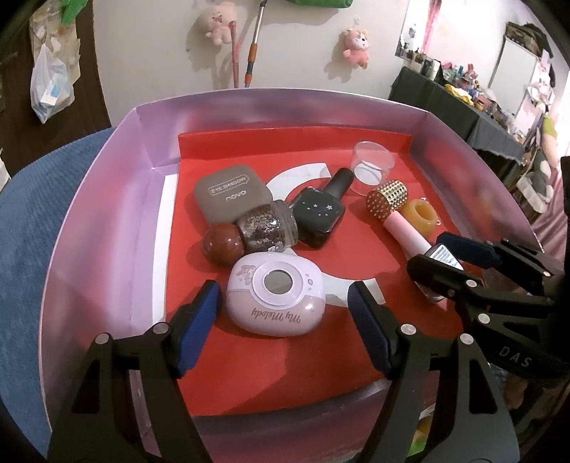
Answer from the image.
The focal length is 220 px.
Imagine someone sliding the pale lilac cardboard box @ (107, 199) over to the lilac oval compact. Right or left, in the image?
right
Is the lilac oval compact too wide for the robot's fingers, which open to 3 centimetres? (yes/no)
Yes
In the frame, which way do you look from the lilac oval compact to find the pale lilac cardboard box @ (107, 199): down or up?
up
